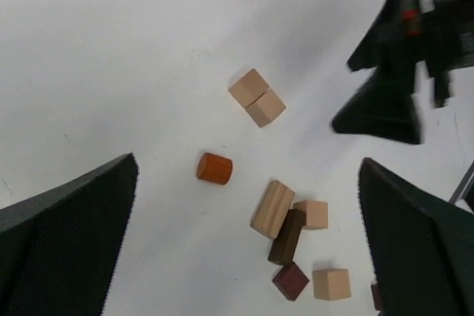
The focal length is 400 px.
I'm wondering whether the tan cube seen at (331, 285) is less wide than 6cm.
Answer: yes
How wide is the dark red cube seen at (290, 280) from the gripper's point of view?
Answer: 3.4cm
